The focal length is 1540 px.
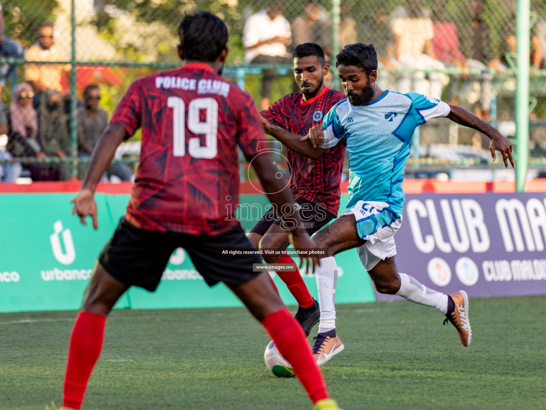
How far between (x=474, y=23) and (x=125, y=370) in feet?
44.7

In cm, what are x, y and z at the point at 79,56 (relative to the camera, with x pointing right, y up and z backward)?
(-259, 199, -2061)

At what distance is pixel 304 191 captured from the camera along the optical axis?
1137cm

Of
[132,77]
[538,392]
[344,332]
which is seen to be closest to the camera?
[538,392]

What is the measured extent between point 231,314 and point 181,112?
9.28 metres

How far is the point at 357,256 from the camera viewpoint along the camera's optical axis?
1766 cm

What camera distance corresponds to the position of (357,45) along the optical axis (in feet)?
33.3

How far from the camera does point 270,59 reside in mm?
21688

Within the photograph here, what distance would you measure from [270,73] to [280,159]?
1.31 meters

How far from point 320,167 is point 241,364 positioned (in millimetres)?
1612

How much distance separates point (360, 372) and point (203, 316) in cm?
582

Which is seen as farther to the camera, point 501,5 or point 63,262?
point 501,5

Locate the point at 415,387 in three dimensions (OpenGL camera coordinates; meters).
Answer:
(0.85, -1.09, -9.18)

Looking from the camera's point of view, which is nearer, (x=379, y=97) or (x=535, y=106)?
(x=379, y=97)

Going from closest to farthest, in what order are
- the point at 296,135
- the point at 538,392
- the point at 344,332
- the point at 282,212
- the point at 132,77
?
the point at 282,212, the point at 538,392, the point at 296,135, the point at 344,332, the point at 132,77

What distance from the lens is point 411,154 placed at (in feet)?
73.5

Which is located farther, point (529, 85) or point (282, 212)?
point (529, 85)

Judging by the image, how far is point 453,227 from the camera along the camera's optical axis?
18.2 m

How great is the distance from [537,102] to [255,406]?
1440 cm

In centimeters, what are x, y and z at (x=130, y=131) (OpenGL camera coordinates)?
(-65, 33, -697)

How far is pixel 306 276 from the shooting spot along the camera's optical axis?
672 inches

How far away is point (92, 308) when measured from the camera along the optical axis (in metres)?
7.11

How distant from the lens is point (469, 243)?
715 inches
